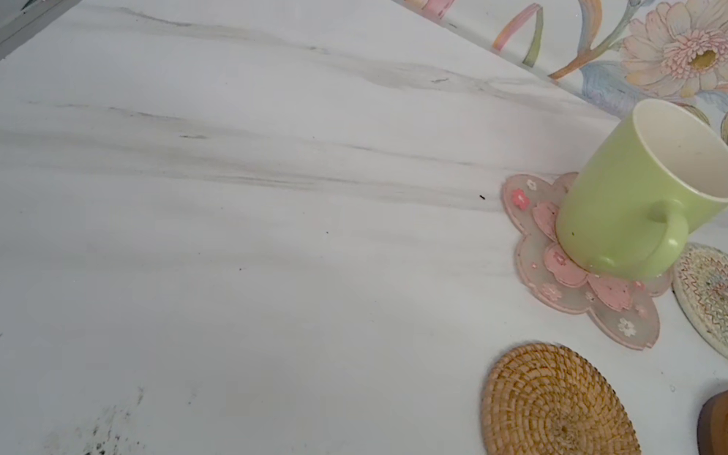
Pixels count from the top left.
> The spot at pixel (x=563, y=149): more than 300 mm from the lens or not?
1: Yes
2: No
1
> If I'm looking through this camera, how far away is the spot at pixel (x=309, y=77)?
1: 689 mm
2: 232 mm
3: 400 mm
3
> distance camera the spot at pixel (x=533, y=34)
1: 1124 mm
2: 770 mm
3: 527 mm
3
> I need to know: is the spot at pixel (x=334, y=229) nearer the camera than the spot at pixel (x=258, y=383) is?
1: No
2: Yes
1
